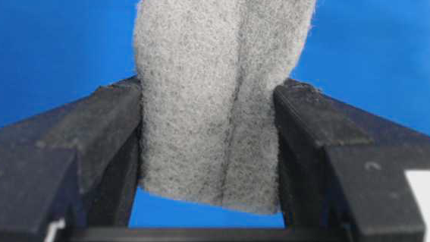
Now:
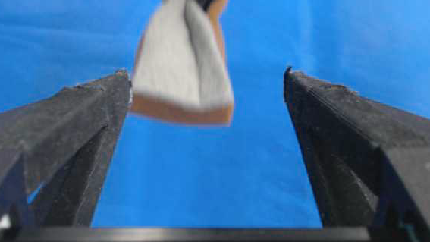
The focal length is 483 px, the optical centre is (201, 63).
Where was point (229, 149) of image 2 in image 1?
hidden
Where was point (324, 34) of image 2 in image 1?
out of view
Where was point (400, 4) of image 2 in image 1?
out of view
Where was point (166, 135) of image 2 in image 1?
hidden
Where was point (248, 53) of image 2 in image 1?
[364, 2]
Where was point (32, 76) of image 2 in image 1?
[91, 28]
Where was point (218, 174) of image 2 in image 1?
hidden
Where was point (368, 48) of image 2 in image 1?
out of view
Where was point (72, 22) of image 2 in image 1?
out of view
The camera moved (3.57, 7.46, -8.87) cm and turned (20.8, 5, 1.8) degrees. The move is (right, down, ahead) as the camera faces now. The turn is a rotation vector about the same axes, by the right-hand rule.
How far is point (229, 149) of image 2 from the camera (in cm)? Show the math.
Match in image 1: hidden, so can't triangulate
Depth ~ 33.4 cm
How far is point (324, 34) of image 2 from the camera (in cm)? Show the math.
Match in image 1: out of view, so can't triangulate
Depth ~ 39.0 cm
